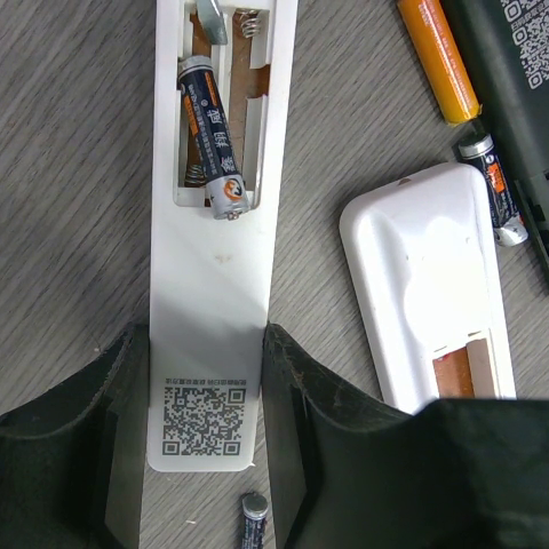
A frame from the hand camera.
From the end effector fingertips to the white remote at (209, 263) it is 32 mm.
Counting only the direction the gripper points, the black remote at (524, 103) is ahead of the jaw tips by 48 mm.
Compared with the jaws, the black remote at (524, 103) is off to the right.
